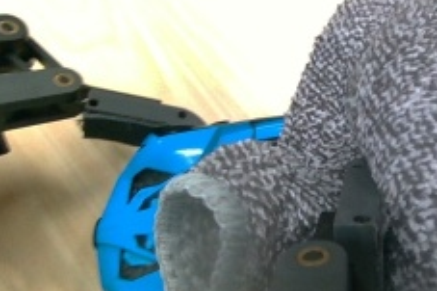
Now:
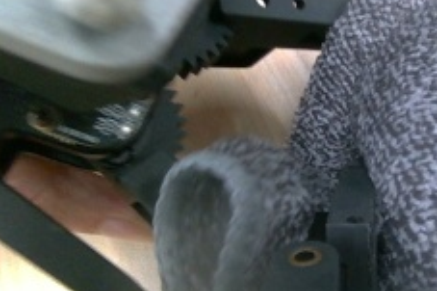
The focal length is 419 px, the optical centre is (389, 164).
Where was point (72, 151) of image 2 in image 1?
out of view
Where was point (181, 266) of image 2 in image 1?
moved
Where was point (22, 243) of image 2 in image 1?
moved
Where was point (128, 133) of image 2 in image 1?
out of view
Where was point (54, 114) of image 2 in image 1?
out of view
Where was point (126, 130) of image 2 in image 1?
out of view
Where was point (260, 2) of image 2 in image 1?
out of view
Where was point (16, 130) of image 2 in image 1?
out of view
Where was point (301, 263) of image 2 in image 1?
on the gripper
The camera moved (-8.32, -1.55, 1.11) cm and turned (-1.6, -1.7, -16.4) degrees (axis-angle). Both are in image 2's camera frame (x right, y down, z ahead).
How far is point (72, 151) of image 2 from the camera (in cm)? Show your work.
Match in image 1: out of view, so can't triangulate
Estimated depth: about 7.9 cm
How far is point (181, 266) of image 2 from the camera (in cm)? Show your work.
Match in image 1: it moved, so can't triangulate
Estimated depth: about 8.2 cm
